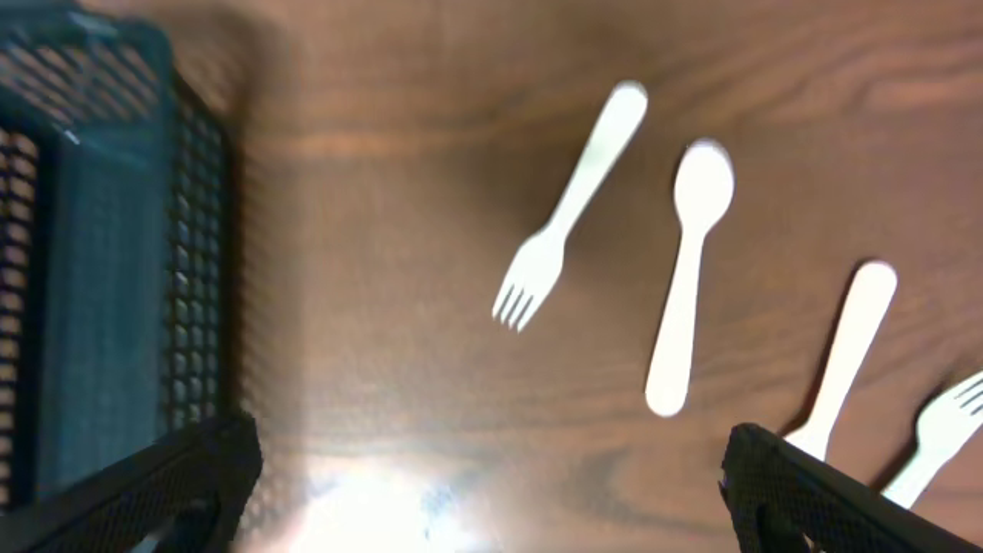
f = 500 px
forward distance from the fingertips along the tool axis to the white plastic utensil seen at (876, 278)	188 millimeters
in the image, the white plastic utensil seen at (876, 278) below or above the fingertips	above
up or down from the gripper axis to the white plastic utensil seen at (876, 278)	down
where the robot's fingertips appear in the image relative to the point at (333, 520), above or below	above
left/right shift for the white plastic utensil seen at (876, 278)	right 223 millimeters
